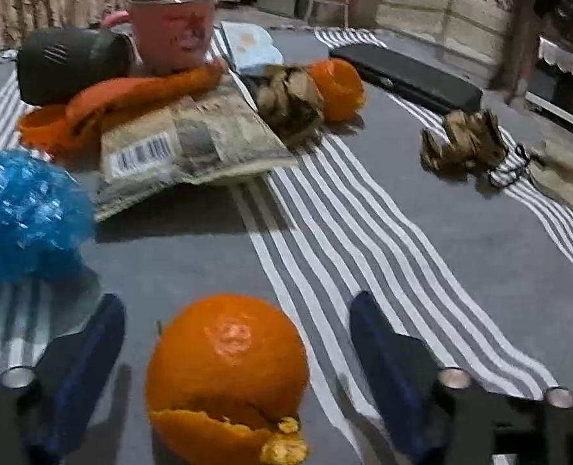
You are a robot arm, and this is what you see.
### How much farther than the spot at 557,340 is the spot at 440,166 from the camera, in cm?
About 9.7 centimetres

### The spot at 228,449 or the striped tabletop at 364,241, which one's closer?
The spot at 228,449

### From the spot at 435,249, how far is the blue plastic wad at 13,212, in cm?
About 18.5 centimetres

